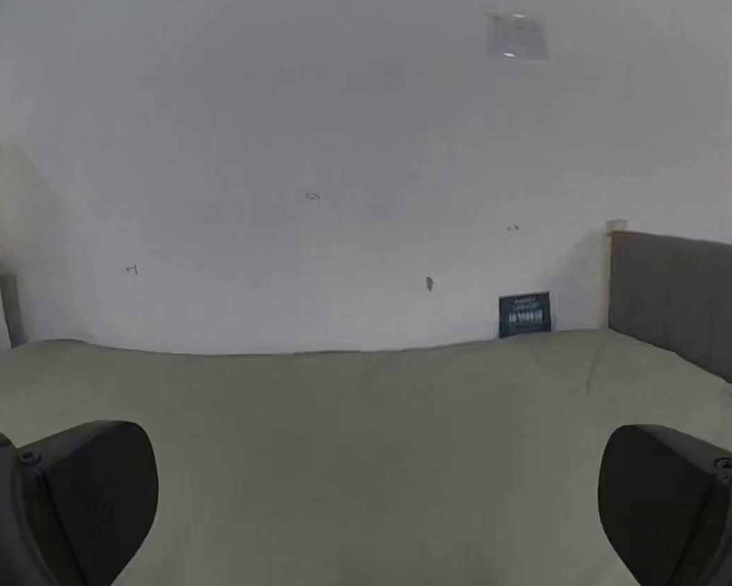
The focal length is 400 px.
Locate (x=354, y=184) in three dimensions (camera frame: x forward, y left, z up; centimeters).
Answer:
(113.0, 3.6, 31.6)

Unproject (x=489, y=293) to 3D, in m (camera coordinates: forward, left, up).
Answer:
(1.201, -0.384, -0.007)

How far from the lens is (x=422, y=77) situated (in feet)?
3.482

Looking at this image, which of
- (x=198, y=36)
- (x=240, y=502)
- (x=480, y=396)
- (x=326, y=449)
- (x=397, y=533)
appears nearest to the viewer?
(x=397, y=533)

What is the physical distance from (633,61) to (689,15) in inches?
18.24

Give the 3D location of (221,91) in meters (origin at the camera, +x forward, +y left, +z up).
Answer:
(1.064, 0.456, 0.603)

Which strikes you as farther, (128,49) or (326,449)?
(128,49)

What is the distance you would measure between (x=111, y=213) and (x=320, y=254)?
2.408 ft

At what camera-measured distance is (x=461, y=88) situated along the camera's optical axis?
106.8cm

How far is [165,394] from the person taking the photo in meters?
0.876

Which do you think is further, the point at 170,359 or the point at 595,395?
the point at 170,359

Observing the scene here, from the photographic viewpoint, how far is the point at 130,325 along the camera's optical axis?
122.1 centimetres

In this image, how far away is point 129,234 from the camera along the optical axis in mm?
1159

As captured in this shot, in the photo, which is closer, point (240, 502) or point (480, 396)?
point (240, 502)

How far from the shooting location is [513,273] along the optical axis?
118.8 centimetres

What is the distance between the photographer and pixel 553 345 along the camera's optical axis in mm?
1046

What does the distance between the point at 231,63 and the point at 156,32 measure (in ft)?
1.076

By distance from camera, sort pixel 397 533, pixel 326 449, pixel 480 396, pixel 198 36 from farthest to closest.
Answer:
pixel 198 36 → pixel 480 396 → pixel 326 449 → pixel 397 533

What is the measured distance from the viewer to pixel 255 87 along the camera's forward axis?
106.3 centimetres

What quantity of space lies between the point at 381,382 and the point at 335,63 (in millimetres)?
910

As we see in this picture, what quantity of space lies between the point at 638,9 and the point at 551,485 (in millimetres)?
1589

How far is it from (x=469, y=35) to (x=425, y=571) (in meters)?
1.318

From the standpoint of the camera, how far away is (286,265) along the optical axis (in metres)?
1.178
